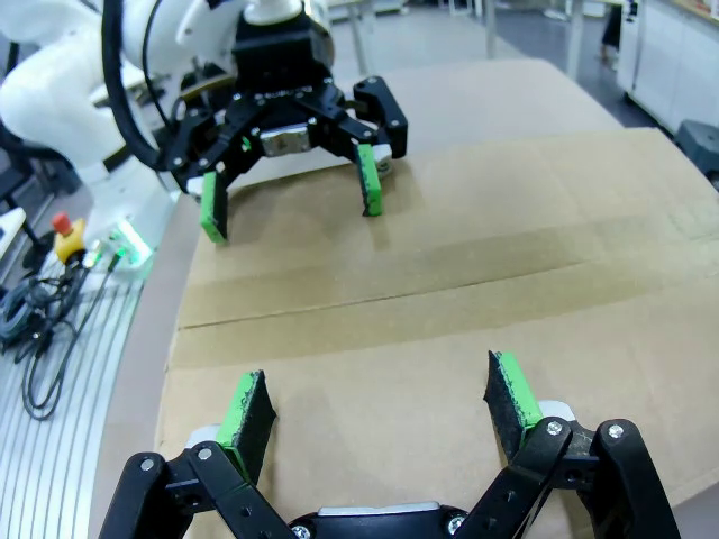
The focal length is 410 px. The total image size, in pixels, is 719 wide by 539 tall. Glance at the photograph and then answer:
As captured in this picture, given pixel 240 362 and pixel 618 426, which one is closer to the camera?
pixel 618 426

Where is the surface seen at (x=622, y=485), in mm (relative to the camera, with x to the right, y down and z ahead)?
(58, 45, 69)

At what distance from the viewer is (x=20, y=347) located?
1.776 ft

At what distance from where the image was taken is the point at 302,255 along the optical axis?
21.5 centimetres

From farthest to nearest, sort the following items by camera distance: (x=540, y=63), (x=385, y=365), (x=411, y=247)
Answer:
(x=540, y=63)
(x=411, y=247)
(x=385, y=365)

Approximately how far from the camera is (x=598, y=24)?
11.071 feet

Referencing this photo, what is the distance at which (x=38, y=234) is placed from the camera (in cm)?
228.0

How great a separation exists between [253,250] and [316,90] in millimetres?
115

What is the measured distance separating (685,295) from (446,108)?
1.486ft

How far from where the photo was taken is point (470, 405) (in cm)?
14.3

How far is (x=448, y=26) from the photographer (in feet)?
10.503

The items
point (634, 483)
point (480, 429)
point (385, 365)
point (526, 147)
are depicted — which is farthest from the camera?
point (526, 147)

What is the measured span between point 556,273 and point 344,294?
101mm

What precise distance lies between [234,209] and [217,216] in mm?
34

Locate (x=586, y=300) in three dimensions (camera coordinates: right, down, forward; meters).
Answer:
(0.101, 0.009, 0.163)

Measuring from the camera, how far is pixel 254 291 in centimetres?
20.2

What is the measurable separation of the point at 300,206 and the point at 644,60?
8.657 ft

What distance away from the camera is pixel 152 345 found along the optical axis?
1.100 feet

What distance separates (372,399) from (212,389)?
2.76 inches

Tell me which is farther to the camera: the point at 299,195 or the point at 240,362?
the point at 299,195

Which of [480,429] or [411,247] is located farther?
[411,247]

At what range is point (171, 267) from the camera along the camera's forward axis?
0.402 meters

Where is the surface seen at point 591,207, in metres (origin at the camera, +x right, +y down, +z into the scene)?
(0.134, -0.042, 0.209)
